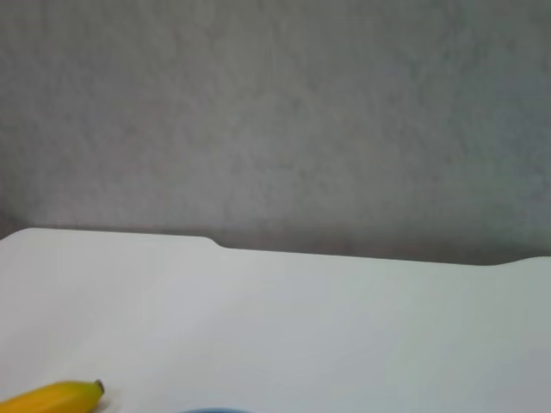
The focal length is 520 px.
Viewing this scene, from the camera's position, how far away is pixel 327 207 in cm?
61.1

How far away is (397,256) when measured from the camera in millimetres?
599

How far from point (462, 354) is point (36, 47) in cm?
63.6

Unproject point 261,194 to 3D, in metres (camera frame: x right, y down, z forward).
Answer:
(-0.025, -0.016, 0.648)

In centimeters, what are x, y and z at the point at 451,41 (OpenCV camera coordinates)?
(15.2, -14.9, 47.0)

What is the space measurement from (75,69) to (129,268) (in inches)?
10.60

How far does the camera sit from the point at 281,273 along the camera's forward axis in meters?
0.589

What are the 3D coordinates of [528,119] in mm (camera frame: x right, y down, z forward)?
(221, -80, 472)

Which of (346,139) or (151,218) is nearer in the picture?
(346,139)

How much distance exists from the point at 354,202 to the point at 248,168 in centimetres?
13.9

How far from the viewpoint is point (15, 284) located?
2.313 ft

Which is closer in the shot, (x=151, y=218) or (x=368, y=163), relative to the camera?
(x=368, y=163)

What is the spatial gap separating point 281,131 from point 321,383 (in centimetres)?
28.7

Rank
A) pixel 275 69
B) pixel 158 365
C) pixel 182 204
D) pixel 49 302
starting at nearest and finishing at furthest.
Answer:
pixel 158 365, pixel 275 69, pixel 49 302, pixel 182 204

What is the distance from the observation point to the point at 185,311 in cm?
55.9

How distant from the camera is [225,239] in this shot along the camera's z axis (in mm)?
716

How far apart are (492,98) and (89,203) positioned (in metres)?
0.595

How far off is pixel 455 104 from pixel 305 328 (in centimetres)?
25.3

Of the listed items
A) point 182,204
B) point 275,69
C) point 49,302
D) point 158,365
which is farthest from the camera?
point 182,204

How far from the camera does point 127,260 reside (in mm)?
704

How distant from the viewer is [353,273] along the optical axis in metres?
0.559

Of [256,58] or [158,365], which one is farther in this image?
[256,58]

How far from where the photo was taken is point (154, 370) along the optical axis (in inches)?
18.79
